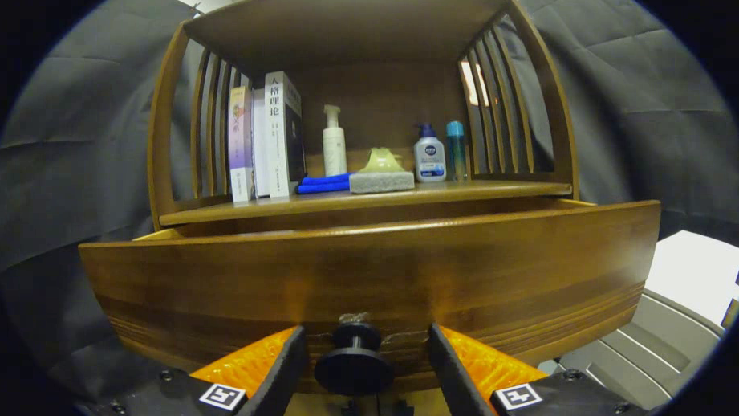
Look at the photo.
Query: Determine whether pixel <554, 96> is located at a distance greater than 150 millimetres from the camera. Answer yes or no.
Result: Yes
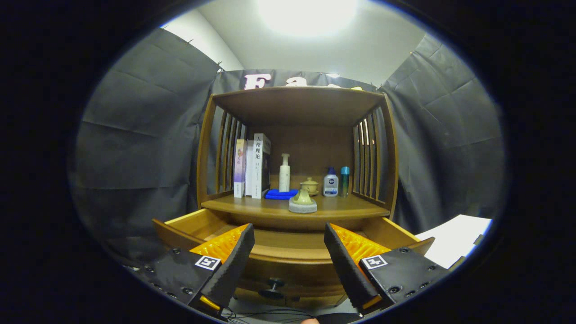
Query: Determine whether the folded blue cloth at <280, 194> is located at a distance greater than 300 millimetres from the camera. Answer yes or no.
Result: Yes
